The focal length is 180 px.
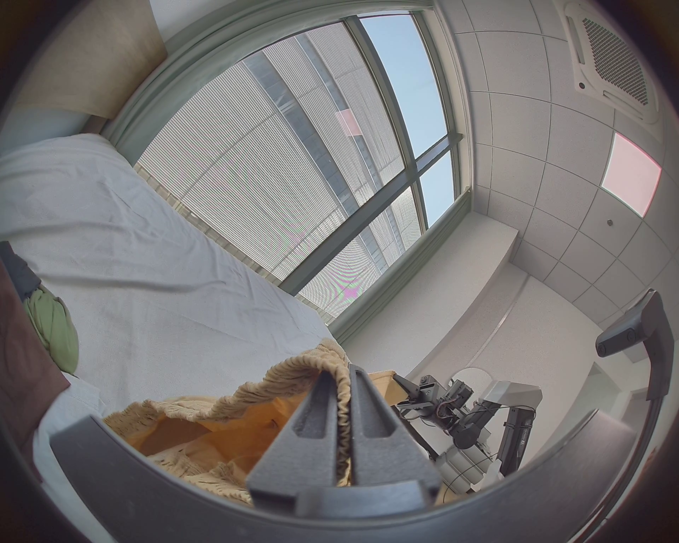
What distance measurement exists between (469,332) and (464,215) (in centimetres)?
169.0

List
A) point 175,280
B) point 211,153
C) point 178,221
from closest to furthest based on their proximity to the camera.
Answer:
point 175,280, point 178,221, point 211,153

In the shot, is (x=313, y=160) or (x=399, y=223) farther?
(x=399, y=223)

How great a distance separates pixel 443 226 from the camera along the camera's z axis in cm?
208.2

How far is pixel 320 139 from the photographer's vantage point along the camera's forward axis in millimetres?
1078

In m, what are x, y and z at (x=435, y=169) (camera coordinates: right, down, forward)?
(1.122, -1.189, 1.809)

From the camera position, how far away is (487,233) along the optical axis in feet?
6.711

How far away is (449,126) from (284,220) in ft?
7.095

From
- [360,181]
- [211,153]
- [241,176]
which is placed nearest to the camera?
[211,153]

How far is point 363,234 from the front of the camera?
1.701 m

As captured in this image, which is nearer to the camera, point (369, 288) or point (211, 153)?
point (211, 153)

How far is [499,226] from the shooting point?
1992 mm

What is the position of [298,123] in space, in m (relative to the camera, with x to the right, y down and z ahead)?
(-0.256, -0.944, 0.948)

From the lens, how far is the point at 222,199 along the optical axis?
94.7cm

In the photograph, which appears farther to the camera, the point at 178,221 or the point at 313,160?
the point at 313,160

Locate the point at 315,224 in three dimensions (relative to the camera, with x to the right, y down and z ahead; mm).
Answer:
(-188, -374, 1417)

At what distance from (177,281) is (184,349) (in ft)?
0.776

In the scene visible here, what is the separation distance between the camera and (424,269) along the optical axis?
7.331 ft

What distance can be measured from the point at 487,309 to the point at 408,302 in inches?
52.35

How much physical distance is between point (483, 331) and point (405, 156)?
2.458 m

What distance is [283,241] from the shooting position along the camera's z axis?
1333mm

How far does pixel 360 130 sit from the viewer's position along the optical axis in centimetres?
118.2

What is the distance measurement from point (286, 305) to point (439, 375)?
7.471 feet
